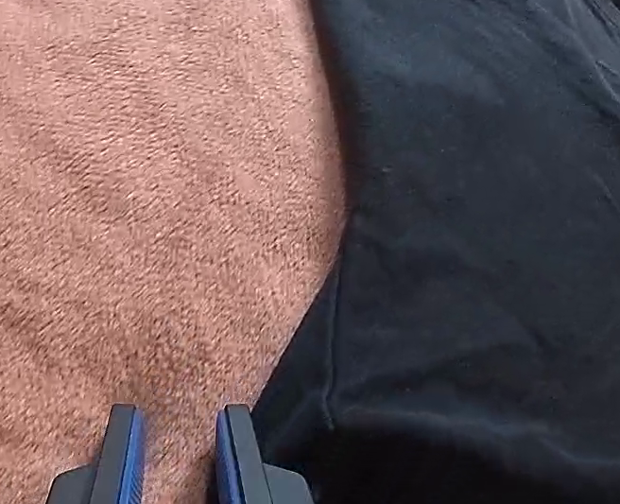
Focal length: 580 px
Distance of point (460, 342) from the lens? (in inches) Just the number.

5.6

Distance of point (56, 169) from the lens? (in inches) Just the number.

5.2

Distance of point (274, 343) from the lens? (in inches) Just the number.

5.3

